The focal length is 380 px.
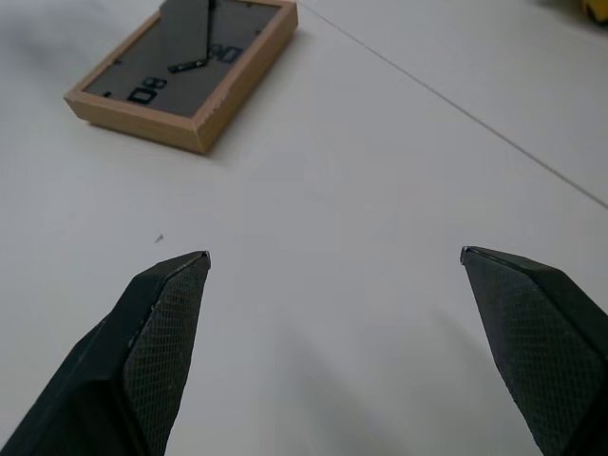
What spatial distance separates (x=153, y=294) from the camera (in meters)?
0.069

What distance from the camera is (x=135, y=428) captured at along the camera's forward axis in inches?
2.36

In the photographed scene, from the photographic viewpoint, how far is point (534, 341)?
0.233 feet

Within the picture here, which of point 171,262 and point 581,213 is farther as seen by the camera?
point 581,213

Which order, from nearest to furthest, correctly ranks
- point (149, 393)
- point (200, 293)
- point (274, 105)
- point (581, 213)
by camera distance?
point (149, 393), point (200, 293), point (581, 213), point (274, 105)

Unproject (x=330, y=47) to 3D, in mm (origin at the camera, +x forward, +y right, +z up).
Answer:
(279, 23, 135)

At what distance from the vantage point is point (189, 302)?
0.086 metres

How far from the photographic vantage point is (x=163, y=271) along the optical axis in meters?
0.078

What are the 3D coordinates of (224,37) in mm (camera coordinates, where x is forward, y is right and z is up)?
(279, -56, 143)

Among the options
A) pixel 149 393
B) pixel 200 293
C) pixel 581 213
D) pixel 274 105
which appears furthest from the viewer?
pixel 274 105

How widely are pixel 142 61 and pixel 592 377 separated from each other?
0.997 ft

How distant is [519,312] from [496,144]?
0.162m

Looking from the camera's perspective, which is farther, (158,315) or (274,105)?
(274,105)

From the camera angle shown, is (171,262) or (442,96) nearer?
(171,262)

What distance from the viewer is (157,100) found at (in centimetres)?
24.2

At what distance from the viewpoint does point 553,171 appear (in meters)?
0.195

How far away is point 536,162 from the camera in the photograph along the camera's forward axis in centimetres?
19.8

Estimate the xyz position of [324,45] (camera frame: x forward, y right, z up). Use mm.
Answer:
(281, 19, 138)

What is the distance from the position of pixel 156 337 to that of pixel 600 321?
76mm

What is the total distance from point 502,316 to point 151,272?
3.03 inches

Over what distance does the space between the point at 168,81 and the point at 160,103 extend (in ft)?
0.082

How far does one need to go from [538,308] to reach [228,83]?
0.742ft

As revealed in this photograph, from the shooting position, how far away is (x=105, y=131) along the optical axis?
257 mm
